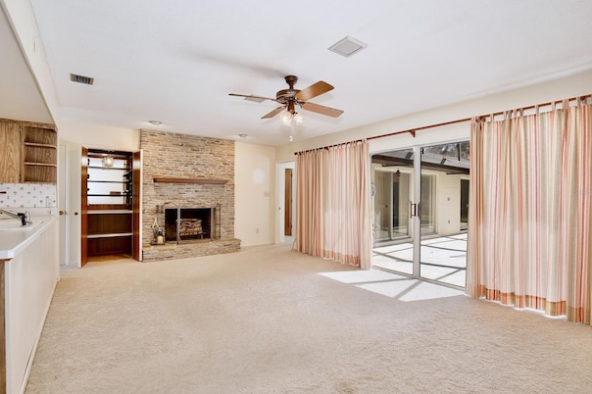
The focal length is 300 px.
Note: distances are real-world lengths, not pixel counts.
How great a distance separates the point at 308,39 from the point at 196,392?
268cm

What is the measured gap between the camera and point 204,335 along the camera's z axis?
8.82 ft

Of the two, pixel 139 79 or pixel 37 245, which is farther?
pixel 139 79

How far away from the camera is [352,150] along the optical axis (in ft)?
18.1

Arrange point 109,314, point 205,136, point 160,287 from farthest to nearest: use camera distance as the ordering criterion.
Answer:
point 205,136, point 160,287, point 109,314

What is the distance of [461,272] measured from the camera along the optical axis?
15.9 feet

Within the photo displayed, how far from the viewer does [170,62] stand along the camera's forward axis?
294cm

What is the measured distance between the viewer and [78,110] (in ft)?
15.2

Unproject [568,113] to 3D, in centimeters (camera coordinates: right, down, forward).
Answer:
(273, -84, 304)

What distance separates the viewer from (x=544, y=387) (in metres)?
1.99

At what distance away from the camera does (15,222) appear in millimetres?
3271

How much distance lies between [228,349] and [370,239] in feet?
11.1

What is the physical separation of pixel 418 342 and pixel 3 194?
215 inches

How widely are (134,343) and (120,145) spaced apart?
14.8 feet

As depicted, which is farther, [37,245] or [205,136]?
[205,136]

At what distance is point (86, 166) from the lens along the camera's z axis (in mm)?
5317

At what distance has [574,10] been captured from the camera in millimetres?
2108

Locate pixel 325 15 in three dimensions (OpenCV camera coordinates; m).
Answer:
(0.21, -1.30, 2.15)

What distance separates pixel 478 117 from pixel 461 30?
173 centimetres

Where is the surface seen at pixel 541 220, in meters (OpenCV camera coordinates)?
(2.61, 0.24, 3.25)

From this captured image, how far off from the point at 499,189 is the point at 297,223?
3971 mm

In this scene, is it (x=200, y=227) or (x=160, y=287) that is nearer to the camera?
(x=160, y=287)

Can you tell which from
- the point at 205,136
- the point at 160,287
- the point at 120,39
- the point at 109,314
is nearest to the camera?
the point at 120,39
